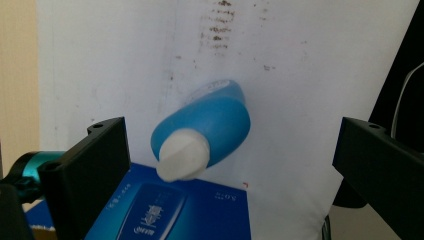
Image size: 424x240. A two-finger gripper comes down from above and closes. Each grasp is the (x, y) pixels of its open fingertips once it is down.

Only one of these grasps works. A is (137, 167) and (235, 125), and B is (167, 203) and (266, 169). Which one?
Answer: A

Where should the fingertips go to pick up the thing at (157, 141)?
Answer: [[138, 145], [260, 144]]

